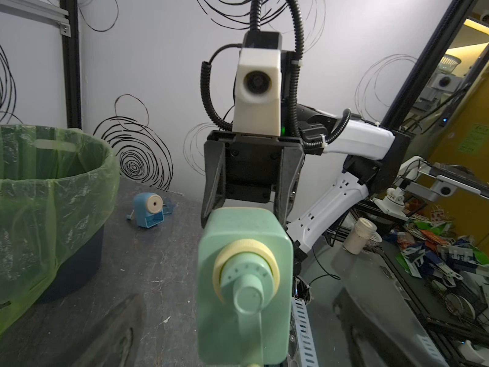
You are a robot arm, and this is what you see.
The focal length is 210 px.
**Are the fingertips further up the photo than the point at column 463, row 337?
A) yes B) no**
A)

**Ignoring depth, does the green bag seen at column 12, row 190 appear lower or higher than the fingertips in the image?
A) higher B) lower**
A)

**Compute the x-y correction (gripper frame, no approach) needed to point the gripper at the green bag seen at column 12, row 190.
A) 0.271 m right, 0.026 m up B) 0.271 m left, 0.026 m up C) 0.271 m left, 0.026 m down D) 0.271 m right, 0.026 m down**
C)

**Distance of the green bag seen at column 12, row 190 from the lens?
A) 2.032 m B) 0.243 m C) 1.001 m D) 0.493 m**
B)

